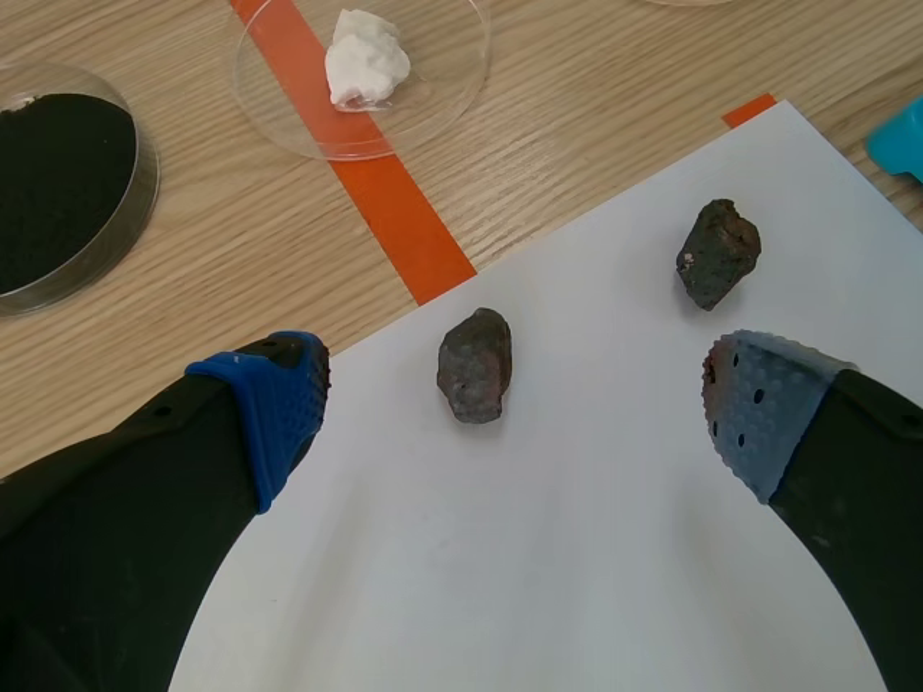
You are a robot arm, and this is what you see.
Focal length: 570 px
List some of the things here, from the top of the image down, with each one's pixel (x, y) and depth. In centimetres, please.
- clear petri dish: [277, 46]; 20.2 cm
- white crumpled tissue: [365, 61]; 18.0 cm
- clear petri dish: [20, 85]; 20.1 cm
- orange tape strip: [749, 111]; 18.2 cm
- black powder: [67, 160]; 18.5 cm
- dark brown rock: [723, 247]; 14.4 cm
- orange tape strip: [421, 250]; 17.2 cm
- dark brown rock: [475, 358]; 13.7 cm
- blue plastic object: [762, 392]; 9.8 cm
- blue plastic object: [281, 408]; 9.8 cm
- white paper sheet: [593, 537]; 14.3 cm

